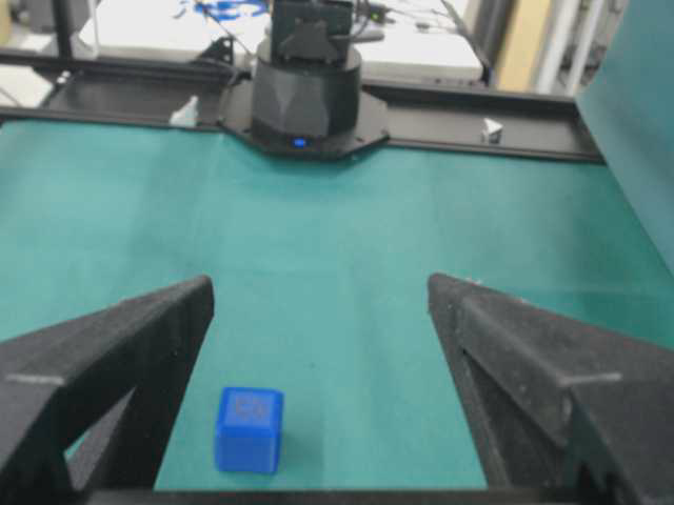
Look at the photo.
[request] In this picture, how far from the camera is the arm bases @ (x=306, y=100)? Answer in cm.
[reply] From the lens, the arm bases @ (x=306, y=100) is about 70.6cm away.
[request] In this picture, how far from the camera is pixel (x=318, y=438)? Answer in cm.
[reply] From the lens, pixel (x=318, y=438) is about 45.0cm away.
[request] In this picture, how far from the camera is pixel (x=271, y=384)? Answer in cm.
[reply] From the lens, pixel (x=271, y=384) is about 48.1cm away.
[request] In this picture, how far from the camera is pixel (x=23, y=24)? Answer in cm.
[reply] From the lens, pixel (x=23, y=24) is about 274.2cm away.
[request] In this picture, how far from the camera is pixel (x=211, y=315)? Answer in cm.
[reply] From the lens, pixel (x=211, y=315) is about 15.8cm away.
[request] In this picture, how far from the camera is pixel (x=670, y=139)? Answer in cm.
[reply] From the lens, pixel (x=670, y=139) is about 64.1cm away.
